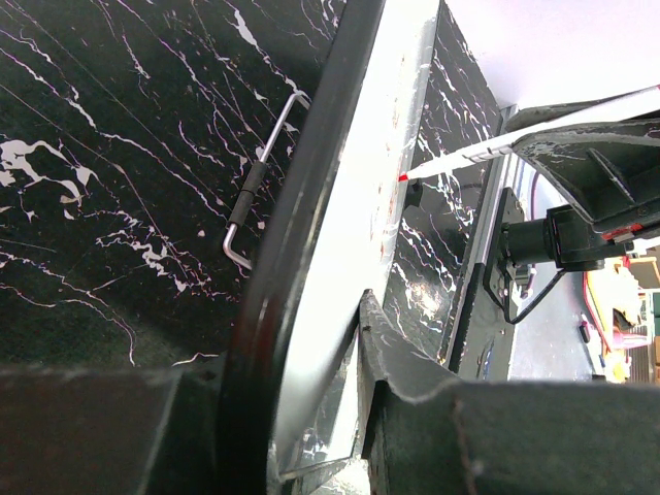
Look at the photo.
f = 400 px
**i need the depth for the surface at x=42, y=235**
Approximately 7.9 inches.

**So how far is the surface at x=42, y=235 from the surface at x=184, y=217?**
Approximately 3.0 inches.

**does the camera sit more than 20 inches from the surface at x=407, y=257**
No.

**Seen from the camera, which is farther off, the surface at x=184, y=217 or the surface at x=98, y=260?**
The surface at x=184, y=217.

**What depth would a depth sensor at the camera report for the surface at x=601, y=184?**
Approximately 8.9 inches.

